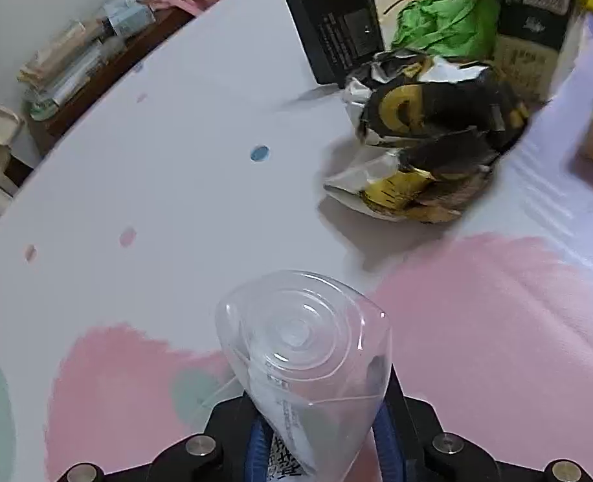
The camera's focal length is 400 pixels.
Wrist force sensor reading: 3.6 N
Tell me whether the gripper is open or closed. Partly open, around the clear plastic object.
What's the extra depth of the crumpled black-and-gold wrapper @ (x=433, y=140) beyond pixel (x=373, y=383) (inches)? 1.5
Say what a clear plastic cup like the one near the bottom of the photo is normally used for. It is normally used for holding drinks or other small contents.
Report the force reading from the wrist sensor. 3.6 N
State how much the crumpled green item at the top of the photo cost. I can't tell its price from the photo.
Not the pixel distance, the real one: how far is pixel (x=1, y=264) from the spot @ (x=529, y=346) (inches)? 14.2
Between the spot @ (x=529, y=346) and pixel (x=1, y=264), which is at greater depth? pixel (x=1, y=264)
